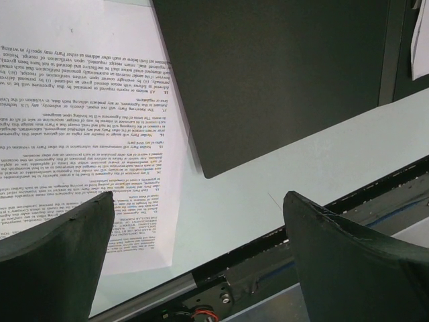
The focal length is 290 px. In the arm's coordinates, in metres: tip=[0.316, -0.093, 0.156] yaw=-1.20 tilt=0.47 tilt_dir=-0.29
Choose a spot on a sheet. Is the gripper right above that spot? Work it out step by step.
Sheet: at (49, 114)
Spot straight below the gripper: (153, 111)
Offset right in the image ~ -0.089 m
Offset up in the image ~ 0.007 m
Image right, in the arm's axes = (cos(yaw), sin(yaw)) = (cos(-1.20), sin(-1.20)) = (0.362, -0.932)
Image up, in the arm's axes = (-sin(yaw), cos(yaw)) = (0.932, 0.362)
Move = offset right * image right + offset up * image up = -0.089 * (0.362, -0.932) + 0.007 * (0.932, 0.362) = (-0.026, 0.085) m
Target = tip + move = (0.316, -0.093) + (-0.026, 0.085) = (0.290, -0.008) m
Length of the move = sqrt((-0.026)**2 + 0.085**2) = 0.089 m
Lined up (within 0.02 m)? 0.089 >= 0.02, so no
